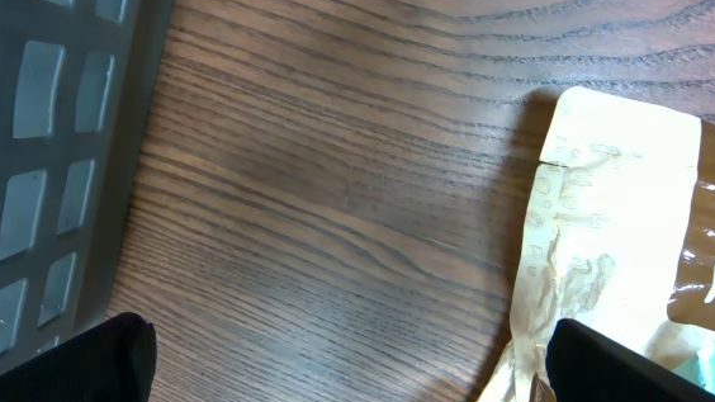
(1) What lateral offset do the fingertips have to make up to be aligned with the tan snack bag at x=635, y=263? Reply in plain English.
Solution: From here, 0.088 m to the right.
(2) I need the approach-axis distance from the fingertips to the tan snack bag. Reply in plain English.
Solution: 0.030 m forward.
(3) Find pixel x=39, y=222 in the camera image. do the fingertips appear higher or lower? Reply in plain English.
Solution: The fingertips are lower in the camera image.
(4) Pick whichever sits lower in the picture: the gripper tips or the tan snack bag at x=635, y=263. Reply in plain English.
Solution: The gripper tips are lower in the picture.
